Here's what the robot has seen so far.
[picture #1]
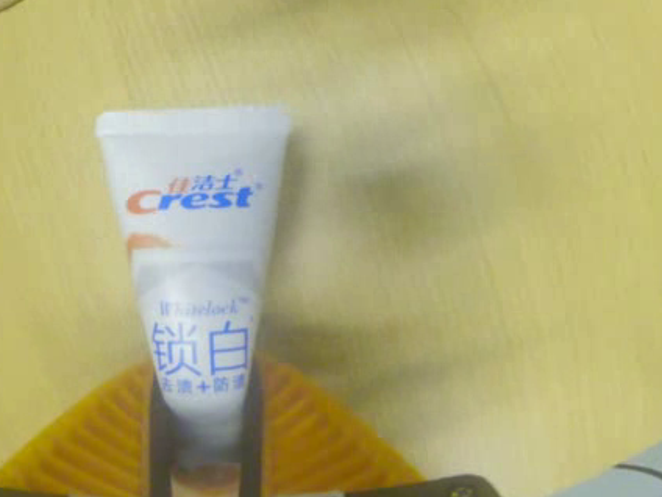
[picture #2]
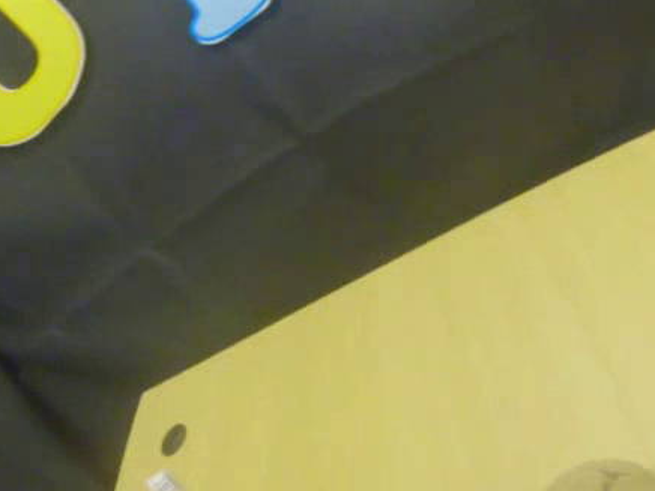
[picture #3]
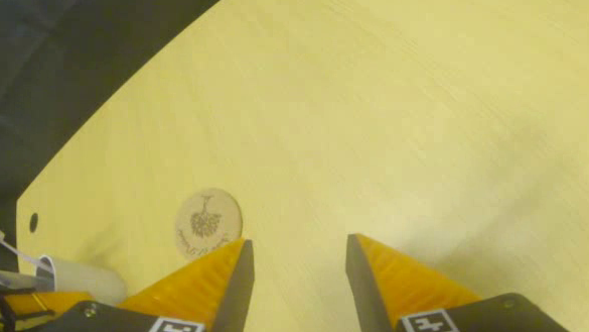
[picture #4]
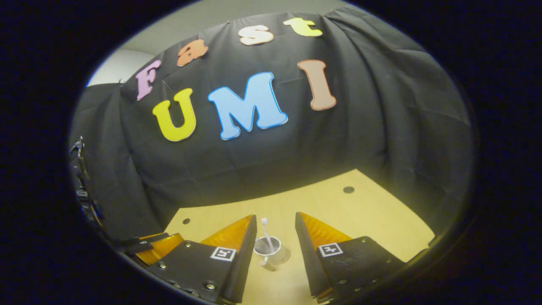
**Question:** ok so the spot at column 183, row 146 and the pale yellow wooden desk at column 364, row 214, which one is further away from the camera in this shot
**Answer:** The spot at column 183, row 146.

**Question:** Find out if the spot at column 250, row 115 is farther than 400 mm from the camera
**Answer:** Yes.

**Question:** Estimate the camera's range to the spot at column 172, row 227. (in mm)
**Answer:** 581 mm.

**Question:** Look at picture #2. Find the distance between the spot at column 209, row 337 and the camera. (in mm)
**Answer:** 813 mm.

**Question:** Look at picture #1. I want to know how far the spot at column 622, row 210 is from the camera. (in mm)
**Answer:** 183 mm.

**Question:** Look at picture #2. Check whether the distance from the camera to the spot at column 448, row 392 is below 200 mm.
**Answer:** No.

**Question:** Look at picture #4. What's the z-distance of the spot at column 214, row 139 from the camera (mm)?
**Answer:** 662 mm.

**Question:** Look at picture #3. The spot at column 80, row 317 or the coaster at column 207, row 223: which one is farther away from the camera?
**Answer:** The coaster at column 207, row 223.

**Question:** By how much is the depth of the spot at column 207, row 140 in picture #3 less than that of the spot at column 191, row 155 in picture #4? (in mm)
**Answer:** 326 mm.

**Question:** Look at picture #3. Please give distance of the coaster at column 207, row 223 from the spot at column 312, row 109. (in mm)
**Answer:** 166 mm.

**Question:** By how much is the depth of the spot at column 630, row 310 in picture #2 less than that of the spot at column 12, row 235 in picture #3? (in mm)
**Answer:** 539 mm.

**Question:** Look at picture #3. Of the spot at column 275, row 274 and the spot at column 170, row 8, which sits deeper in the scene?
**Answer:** The spot at column 170, row 8.

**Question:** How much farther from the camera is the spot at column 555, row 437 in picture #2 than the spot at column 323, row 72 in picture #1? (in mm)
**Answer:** 106 mm.

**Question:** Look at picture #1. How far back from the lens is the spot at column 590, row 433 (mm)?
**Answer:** 194 mm.

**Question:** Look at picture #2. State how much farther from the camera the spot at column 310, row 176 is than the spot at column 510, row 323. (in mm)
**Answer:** 222 mm.

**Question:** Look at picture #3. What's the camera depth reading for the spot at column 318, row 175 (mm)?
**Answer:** 288 mm.

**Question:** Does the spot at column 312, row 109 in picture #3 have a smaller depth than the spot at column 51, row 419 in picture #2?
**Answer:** Yes.

